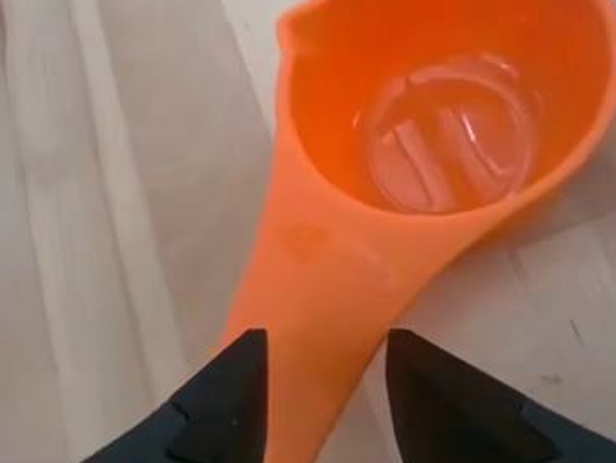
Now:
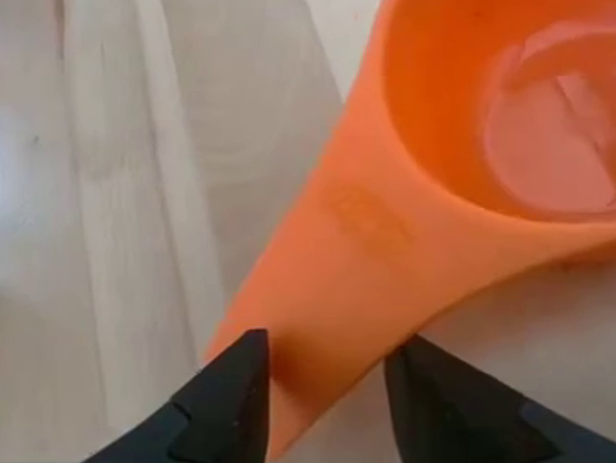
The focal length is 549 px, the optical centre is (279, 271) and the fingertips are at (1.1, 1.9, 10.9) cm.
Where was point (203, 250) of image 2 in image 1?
[146, 251]
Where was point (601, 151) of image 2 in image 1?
[461, 166]
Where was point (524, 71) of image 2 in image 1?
[394, 111]
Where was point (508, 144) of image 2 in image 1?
[394, 167]
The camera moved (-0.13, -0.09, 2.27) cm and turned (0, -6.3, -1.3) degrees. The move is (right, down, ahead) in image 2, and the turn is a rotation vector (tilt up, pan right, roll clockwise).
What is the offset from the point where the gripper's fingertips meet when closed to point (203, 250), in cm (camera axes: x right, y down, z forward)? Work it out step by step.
In image 1: (146, 251)
Lens distortion: small
Corrected for the turn = (146, 251) rotated by (0, 6.3, 1.3) degrees = (209, 249)
Shift in x = 209 − 203 = 6 px, too small to triangulate
Depth by eye ≈ 15.8 cm
Right of the camera = (x − centre x) × depth ÷ focal length = (203 − 279) × 15.8 ÷ 549 = -2.2 cm
Down from the camera = (y − centre y) × depth ÷ focal length = (250 − 271) × 15.8 ÷ 549 = -0.6 cm
From the fingertips = (right, down, depth) − fingertips = (-2.2, -0.6, 15.8) − (1.1, 1.9, 10.9) = (-3.3, -2.5, 4.9) cm
Between the fingers? no
